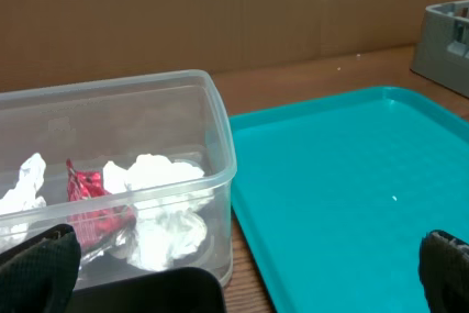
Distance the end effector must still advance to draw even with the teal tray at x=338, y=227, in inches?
Around 6.6 in forward.

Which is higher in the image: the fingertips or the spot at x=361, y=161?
In the image, the spot at x=361, y=161 appears higher than the fingertips.

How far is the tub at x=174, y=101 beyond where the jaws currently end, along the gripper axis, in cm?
Estimated 26.7 cm.

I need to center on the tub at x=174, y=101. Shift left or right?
Left, that's it.

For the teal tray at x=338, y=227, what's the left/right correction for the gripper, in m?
That's 0.077 m right.

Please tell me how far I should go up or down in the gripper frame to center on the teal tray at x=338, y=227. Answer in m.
The gripper should go 0.152 m down.

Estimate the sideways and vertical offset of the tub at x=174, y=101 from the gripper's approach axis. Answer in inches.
It's 3.1 in left and 2.9 in down.

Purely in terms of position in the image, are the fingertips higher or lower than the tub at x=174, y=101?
The fingertips are lower in the image.

